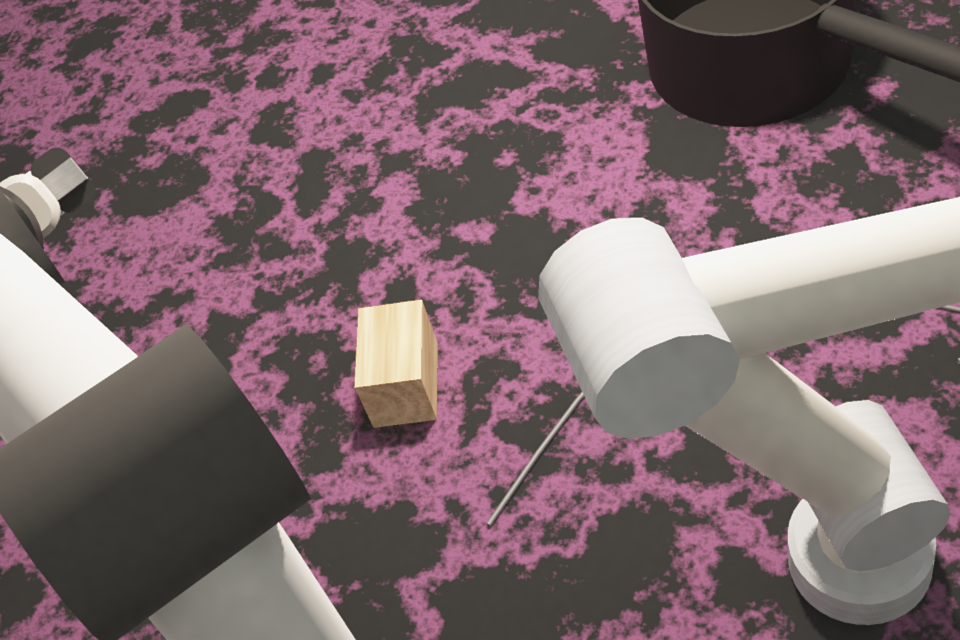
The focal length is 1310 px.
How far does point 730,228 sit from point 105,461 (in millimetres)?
691

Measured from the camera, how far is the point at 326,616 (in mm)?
440

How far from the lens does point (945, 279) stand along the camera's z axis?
593 mm

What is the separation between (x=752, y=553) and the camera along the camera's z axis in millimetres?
813

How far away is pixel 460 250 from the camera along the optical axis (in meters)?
1.01

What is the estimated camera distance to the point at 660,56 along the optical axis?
103.1cm

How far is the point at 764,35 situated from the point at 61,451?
0.72 meters

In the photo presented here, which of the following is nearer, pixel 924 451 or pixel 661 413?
pixel 661 413

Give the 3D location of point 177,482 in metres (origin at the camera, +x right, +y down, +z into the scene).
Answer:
(-0.083, 0.044, 0.359)

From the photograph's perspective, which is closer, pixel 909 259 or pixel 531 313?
pixel 909 259

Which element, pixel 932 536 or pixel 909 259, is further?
pixel 932 536

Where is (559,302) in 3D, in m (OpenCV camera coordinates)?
(0.033, -0.007, 0.552)

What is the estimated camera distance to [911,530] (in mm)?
703

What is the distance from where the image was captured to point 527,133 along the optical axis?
1.08 m

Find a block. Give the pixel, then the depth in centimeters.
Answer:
[396, 364], 89.4 centimeters

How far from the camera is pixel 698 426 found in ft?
1.94

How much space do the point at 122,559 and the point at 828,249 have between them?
344mm

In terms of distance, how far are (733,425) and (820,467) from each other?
3.12 inches
